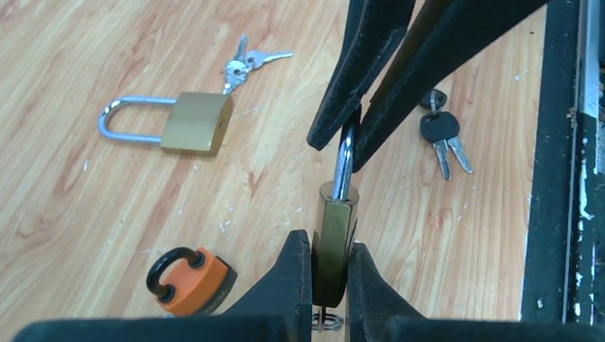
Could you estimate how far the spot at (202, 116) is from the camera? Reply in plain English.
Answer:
From the lens, the spot at (202, 116) is about 35.1 cm away.
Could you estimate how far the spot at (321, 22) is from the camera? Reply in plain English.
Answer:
From the lens, the spot at (321, 22) is about 40.6 cm away.
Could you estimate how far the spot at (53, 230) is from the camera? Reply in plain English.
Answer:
From the lens, the spot at (53, 230) is about 33.9 cm away.
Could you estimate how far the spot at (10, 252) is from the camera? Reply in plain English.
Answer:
From the lens, the spot at (10, 252) is about 33.5 cm away.
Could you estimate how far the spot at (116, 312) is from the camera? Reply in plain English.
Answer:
From the lens, the spot at (116, 312) is about 29.5 cm away.
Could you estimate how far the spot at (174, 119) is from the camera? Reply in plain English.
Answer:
From the lens, the spot at (174, 119) is about 35.6 cm away.
